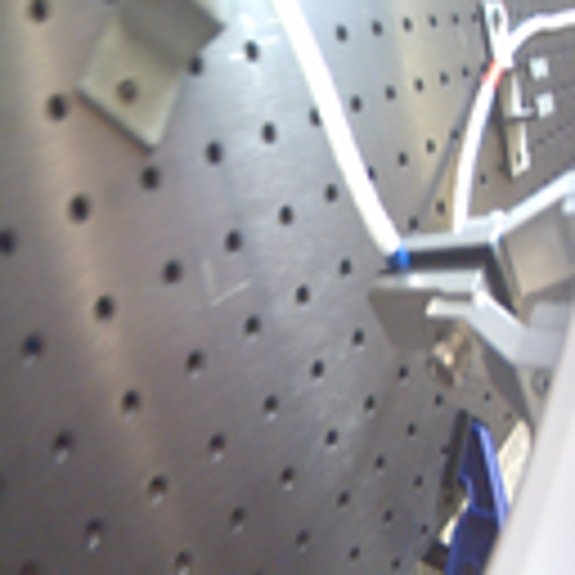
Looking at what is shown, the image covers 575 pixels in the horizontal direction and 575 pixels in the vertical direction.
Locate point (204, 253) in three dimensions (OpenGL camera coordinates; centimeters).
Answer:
(-3.0, 1.0, -15.9)

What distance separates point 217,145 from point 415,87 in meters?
0.125

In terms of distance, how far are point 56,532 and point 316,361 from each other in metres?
0.113

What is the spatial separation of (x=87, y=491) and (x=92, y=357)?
0.107 feet

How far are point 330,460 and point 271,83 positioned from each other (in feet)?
0.392

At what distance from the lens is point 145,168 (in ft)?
0.492

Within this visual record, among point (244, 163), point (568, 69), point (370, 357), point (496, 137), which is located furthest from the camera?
point (568, 69)

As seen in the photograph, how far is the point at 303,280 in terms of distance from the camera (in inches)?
7.31

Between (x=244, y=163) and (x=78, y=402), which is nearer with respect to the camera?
(x=78, y=402)

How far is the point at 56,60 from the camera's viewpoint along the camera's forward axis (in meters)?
0.125

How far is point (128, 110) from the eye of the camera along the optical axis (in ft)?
0.448

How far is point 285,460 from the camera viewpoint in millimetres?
183

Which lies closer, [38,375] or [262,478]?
[38,375]

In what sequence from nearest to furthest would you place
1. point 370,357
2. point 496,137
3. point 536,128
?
point 370,357, point 496,137, point 536,128

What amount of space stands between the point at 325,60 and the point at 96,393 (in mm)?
134

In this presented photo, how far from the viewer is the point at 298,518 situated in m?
0.188

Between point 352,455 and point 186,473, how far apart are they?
8.1cm

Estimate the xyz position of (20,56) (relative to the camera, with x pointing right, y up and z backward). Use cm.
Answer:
(-8.1, 5.3, -11.8)

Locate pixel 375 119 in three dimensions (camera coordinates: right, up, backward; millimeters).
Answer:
(38, 59, -209)

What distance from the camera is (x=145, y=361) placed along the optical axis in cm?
14.7

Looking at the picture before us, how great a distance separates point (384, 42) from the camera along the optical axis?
21.3 cm

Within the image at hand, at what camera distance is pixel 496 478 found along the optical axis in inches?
9.11

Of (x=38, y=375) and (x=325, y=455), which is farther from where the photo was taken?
(x=325, y=455)
